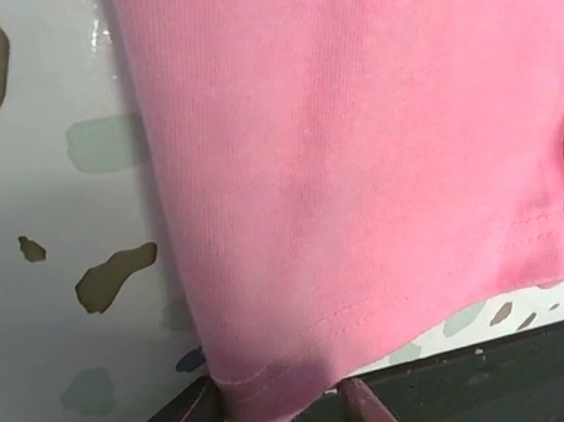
- How far am I from the pink cloth at pixel (400, 124), measured at the fingertips (inches)?
= 2.8
